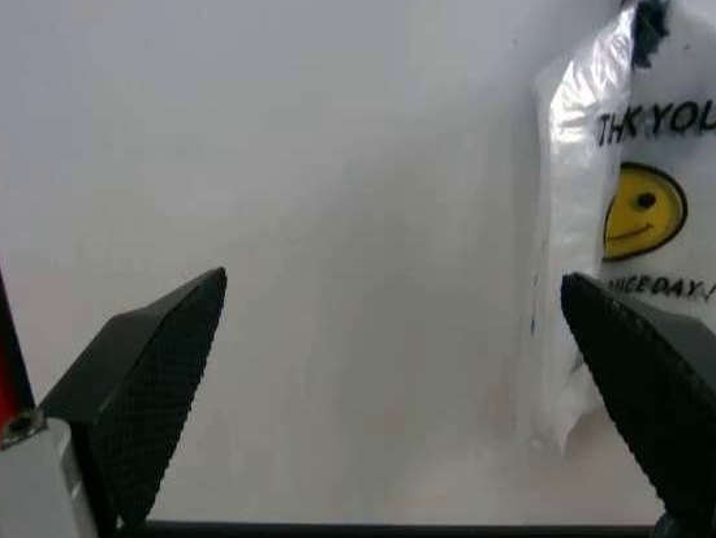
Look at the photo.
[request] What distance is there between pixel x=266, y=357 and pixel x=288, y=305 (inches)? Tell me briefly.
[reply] Roughly 2.7 inches in a straight line.
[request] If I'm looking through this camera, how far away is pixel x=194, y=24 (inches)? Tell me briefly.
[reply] It's about 19.3 inches away.
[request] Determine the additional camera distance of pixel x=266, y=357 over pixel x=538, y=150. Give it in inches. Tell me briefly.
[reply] It's 3.4 inches farther away.
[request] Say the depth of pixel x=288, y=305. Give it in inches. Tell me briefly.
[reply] Approximately 22.2 inches.
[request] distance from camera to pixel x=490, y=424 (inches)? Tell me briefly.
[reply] That's 23.1 inches.
